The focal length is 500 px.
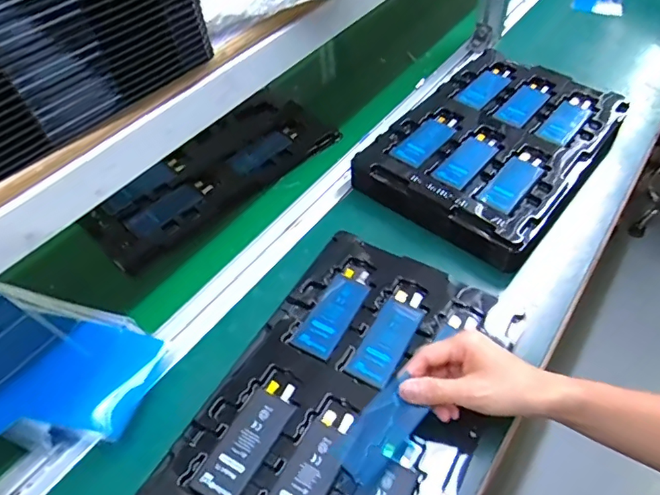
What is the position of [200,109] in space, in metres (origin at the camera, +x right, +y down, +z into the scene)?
(-0.106, -0.115, 0.429)

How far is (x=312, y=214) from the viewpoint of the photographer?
616mm

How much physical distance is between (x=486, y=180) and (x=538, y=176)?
0.061 meters

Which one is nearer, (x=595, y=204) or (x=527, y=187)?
(x=527, y=187)

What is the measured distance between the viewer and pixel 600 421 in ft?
1.288

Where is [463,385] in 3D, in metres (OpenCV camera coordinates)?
(0.107, 0.111, 0.395)

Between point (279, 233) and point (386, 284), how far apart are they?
5.97 inches

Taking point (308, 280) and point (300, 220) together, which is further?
point (300, 220)

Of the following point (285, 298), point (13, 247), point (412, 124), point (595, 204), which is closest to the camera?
point (13, 247)

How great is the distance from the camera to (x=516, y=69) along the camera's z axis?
0.702 metres

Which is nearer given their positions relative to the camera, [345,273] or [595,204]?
[345,273]

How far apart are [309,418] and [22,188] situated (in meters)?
0.286

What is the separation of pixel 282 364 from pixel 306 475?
0.104m

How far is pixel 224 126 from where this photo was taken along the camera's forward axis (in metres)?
0.726

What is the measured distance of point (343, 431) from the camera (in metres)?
0.448

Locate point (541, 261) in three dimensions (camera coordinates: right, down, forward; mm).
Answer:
(378, 25, 867)

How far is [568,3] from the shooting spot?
91.4 centimetres

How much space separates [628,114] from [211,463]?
66.4cm

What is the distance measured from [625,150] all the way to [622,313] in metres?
1.155

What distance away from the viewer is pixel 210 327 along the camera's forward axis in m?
0.522

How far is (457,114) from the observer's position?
65.4 centimetres

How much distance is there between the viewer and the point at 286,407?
46.2 cm

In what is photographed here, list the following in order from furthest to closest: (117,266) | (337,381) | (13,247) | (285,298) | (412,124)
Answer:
(412,124), (117,266), (285,298), (337,381), (13,247)
